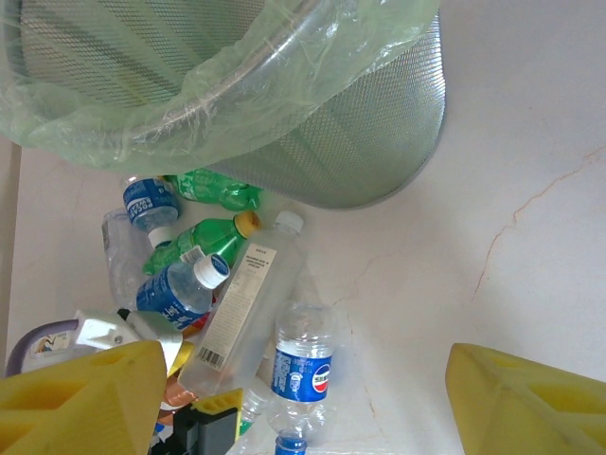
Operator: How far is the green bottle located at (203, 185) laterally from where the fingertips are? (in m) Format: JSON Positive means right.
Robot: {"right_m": -0.121}
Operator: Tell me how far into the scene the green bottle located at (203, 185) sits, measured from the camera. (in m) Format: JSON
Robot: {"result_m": 0.439}
